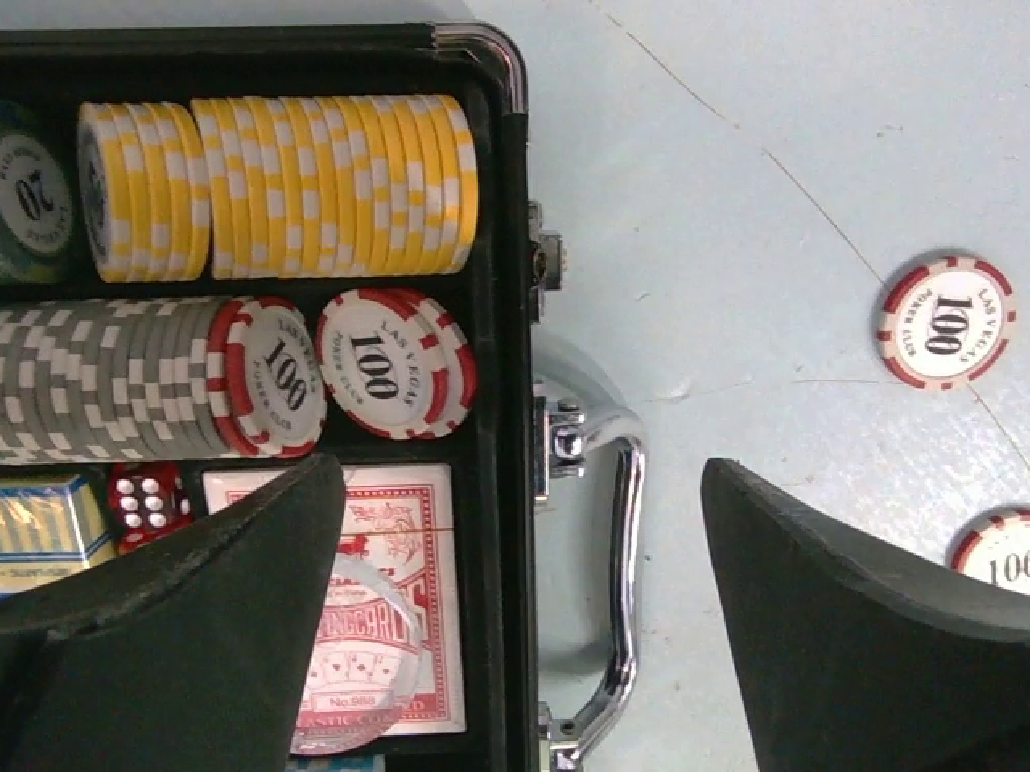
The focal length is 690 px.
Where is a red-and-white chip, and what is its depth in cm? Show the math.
Location: (947, 314)
Opposite edges: (894, 373), (997, 270)
Size in the image = sqrt((997 - 894)**2 + (373 - 270)**2) = 146 px
Real size ~ 4.0 cm
Distance = focal length * real size / size in the image = 690 * 4.0 / 146 = 18.9 cm
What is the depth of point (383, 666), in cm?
19.7
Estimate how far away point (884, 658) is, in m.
0.073
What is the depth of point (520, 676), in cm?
19.3
